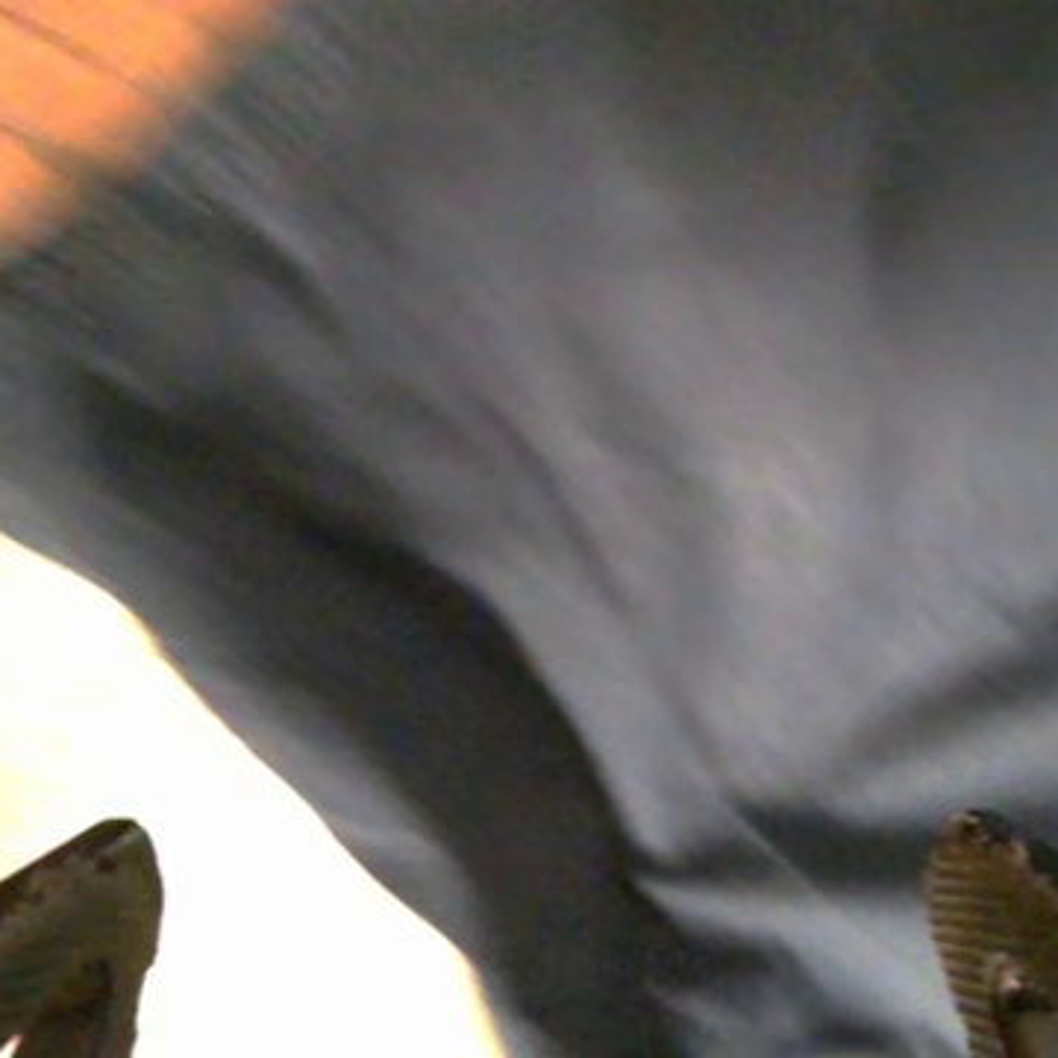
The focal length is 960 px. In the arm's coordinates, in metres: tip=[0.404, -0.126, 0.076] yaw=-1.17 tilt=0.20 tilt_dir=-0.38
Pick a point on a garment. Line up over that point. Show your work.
Garment: pixel (733, 415)
Spot straight below the gripper: (477, 573)
Error right in the picture: about 0.046 m
Error up in the picture: about 0.029 m
Picture right, in the arm's axes = (cos(yaw), sin(yaw)) = (cos(-1.17), sin(-1.17)) = (0.390, -0.921)
Picture up, in the arm's axes = (-sin(yaw), cos(yaw)) = (0.921, 0.390)
Move = error right * picture right + error up * picture up = 0.046 * (0.390, -0.921) + 0.029 * (0.921, 0.390) = (0.045, -0.031) m
Goal = tip + move = (0.404, -0.126) + (0.045, -0.031) = (0.449, -0.157) m
Length of the move = sqrt(0.045^2 + (-0.031)^2) = 0.055 m
Lined up to begin with (within 0.02 m)? 0.055 >= 0.02, so no
